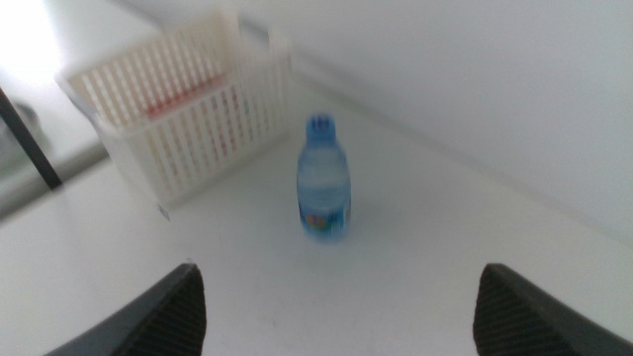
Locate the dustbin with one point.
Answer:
(188, 99)

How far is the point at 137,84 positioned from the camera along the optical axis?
2.196 ft

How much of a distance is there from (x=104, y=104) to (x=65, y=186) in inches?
5.11

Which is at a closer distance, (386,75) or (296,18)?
(386,75)

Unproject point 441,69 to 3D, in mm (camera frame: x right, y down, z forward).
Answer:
(175, -147, 595)

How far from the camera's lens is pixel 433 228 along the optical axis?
567 millimetres

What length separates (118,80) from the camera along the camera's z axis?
2.106 ft

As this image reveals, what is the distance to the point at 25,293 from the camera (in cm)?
52.0

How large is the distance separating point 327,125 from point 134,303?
37.7 cm

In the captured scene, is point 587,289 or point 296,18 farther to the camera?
point 296,18

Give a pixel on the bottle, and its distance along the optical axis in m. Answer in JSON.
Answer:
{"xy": [323, 180], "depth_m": 0.491}

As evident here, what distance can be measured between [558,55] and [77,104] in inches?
21.57

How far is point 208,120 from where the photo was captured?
0.570 m

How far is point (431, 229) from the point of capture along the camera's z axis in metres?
0.566

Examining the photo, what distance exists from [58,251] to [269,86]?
345mm

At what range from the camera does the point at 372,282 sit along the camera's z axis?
51.5cm

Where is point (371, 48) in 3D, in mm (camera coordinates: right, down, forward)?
(90, -193, 657)

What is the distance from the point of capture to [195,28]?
27.39 inches

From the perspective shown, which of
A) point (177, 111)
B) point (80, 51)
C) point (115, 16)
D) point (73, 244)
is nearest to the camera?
point (177, 111)
